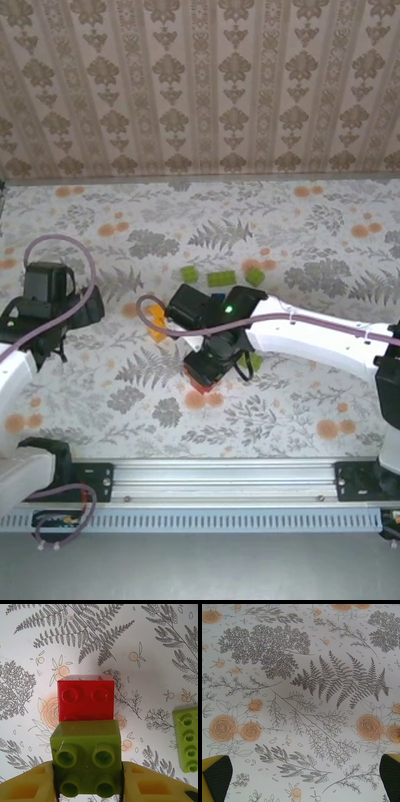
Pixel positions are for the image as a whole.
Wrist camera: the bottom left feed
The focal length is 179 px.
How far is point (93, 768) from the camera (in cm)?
8.3
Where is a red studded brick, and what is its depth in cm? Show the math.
Pixel: (86, 698)
Endpoints: (58, 698), (113, 696)
Size in pixels = sqrt((113 - 58)**2 + (698 - 696)**2) = 55 px
Actual size ~ 3.0 cm
Distance from the camera = focal length * actual size / size in pixels = 179 * 3.0 / 55 = 9.8 cm
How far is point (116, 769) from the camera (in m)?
0.08
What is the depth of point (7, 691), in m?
0.18
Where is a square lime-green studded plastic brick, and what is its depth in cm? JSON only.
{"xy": [86, 753], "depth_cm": 8.1}
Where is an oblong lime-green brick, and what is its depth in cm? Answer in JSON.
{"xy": [193, 738], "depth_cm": 16.3}
